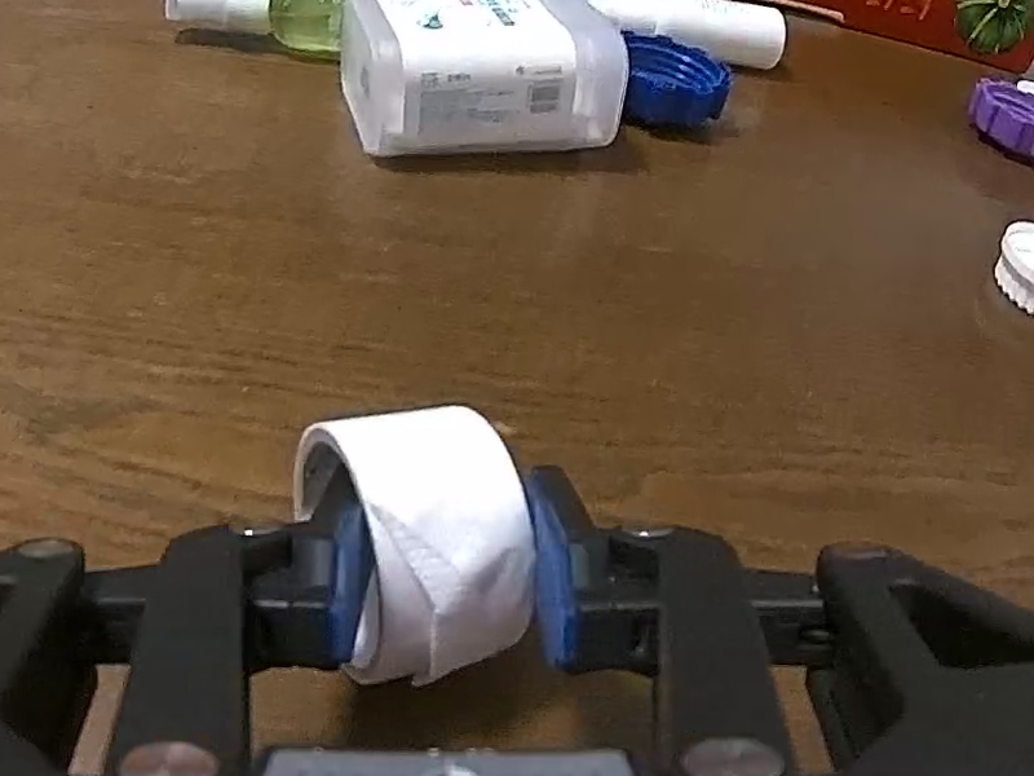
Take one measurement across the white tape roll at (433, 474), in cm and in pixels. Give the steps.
Physical size ~ 3.9 cm
Opposite edges: (380, 416), (466, 665)
Size in the image = sqrt((466 - 380)**2 + (665 - 416)**2) = 263 px
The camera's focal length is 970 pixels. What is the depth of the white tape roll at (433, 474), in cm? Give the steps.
Distance from the camera = focal length * physical size / size in the image = 970 * 3.9 / 263 = 14.4 cm
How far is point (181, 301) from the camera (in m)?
0.236
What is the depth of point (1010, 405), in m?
0.246
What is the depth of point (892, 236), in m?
0.316
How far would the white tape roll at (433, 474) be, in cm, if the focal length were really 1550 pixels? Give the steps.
Distance from the camera = focal length * physical size / size in the image = 1550 * 3.9 / 263 = 23.0 cm
